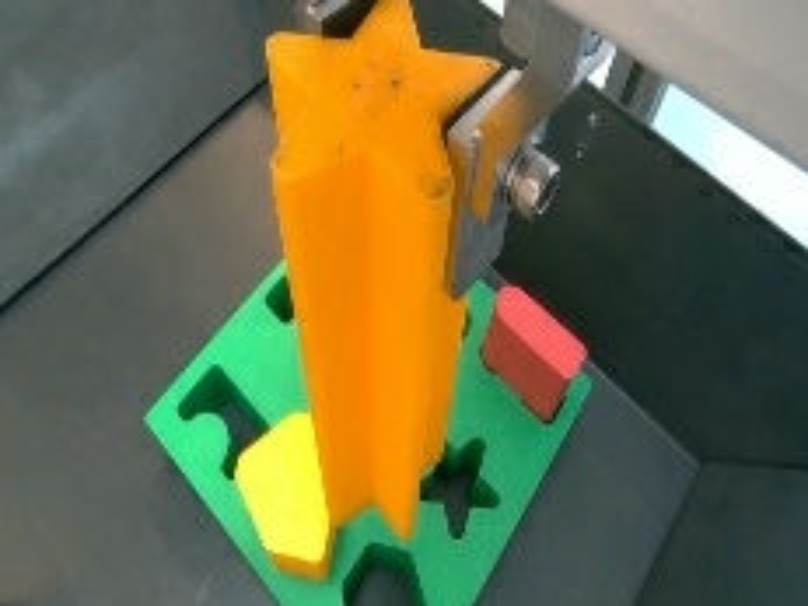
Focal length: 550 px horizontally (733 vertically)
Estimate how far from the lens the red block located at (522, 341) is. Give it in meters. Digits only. 0.358
